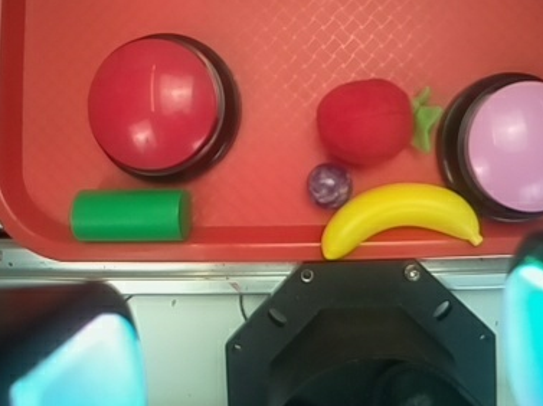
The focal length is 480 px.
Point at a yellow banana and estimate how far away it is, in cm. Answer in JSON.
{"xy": [402, 216], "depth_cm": 25.5}
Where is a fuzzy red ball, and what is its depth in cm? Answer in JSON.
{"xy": [366, 118], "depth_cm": 24.3}
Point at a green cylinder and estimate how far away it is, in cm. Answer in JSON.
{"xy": [131, 213], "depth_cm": 25.1}
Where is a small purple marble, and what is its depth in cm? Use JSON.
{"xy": [327, 186], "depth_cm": 25.8}
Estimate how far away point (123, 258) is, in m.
0.262
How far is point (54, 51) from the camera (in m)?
0.282
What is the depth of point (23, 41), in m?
0.282
